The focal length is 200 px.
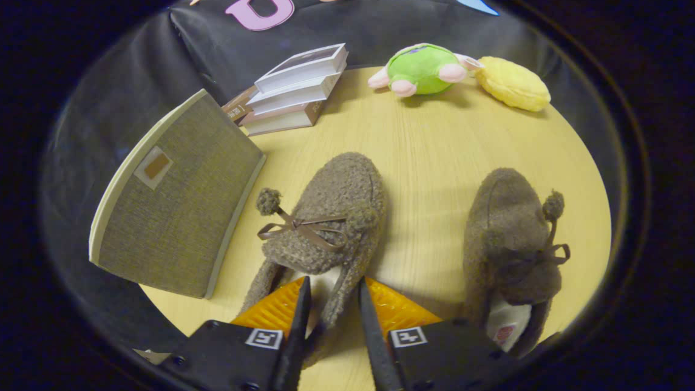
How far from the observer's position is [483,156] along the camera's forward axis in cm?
21.2

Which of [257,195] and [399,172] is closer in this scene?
[399,172]

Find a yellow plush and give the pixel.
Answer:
(513, 84)

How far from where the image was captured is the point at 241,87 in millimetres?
741

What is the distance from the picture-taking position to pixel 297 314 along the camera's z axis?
0.09 meters

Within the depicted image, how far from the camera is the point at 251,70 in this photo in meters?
0.66

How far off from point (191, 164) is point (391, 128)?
28.1 cm

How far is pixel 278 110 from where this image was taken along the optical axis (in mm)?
320

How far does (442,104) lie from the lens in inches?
11.32

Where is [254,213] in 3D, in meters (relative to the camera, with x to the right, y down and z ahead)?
(-0.133, 0.028, 0.260)

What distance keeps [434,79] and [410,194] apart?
9.00 inches

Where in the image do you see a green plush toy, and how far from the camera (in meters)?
(420, 69), 0.238 meters

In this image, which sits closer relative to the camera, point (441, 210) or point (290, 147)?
point (441, 210)

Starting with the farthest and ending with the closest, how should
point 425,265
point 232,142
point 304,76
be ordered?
1. point 304,76
2. point 232,142
3. point 425,265

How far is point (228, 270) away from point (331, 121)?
12.64 inches

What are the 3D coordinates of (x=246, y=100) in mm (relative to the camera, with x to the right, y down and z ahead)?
(-215, -240, 344)

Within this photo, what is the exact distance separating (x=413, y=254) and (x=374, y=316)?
103 mm

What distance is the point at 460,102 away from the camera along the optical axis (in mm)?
280

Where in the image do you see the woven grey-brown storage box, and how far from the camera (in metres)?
[178, 202], 0.165 metres

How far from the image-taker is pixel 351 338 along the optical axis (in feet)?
0.43
